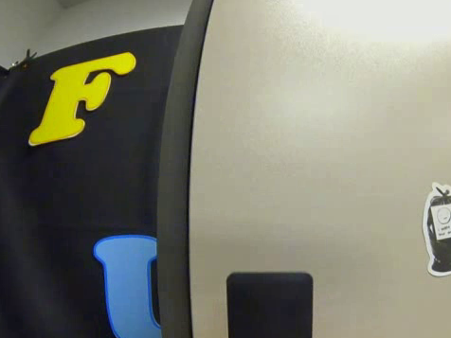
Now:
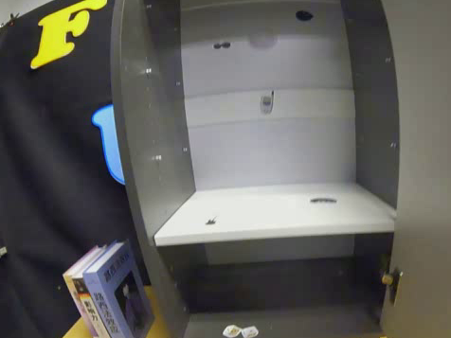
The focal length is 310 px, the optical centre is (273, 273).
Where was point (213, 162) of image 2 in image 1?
out of view
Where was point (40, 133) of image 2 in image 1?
[28, 247]
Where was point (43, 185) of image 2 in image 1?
[26, 315]
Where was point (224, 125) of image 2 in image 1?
hidden
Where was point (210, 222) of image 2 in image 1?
out of view
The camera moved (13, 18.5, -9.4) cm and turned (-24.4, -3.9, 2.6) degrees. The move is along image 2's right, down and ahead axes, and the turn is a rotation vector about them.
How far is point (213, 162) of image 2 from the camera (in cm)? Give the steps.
Same point in image 1: out of view, so can't triangulate
Depth ≈ 58.8 cm
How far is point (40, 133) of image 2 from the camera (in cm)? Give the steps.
Same point in image 1: (28, 247)
Lens distortion: too large to triangulate
Depth ≈ 61.3 cm
